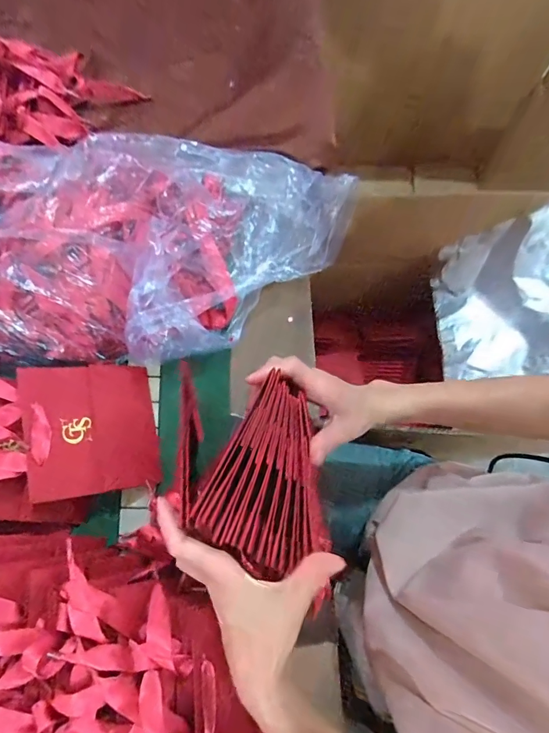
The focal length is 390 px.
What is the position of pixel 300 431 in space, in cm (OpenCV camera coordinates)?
(1.9, 5.9, 32.7)

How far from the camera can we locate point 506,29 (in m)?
1.097

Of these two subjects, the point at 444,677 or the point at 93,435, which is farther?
the point at 93,435

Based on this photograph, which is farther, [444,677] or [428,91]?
[428,91]

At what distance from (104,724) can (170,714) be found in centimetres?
5.2

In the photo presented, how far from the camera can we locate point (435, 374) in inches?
35.12

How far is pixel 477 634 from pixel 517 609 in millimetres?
31

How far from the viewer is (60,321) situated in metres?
0.399

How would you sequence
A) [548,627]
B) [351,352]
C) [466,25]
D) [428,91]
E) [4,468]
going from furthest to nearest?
[428,91] > [466,25] > [351,352] > [4,468] > [548,627]

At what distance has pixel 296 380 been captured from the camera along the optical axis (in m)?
0.353

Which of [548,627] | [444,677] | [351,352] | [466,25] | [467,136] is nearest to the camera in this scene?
[548,627]

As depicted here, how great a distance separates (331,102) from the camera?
1296mm

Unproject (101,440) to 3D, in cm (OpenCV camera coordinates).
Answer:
(-19.0, 8.4, 38.9)

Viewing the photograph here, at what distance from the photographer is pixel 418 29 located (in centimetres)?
106.0

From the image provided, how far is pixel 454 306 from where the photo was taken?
81.3 cm

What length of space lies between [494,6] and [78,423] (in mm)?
1210

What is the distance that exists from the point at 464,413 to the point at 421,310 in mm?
488

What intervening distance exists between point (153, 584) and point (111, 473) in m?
0.126

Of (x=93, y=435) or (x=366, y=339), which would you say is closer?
(x=93, y=435)

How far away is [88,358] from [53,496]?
156 millimetres

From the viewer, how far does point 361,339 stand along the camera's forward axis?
0.896 m

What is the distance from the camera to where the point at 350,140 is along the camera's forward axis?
1.421 metres

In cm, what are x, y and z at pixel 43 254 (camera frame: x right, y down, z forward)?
(-23.3, -10.8, 37.7)
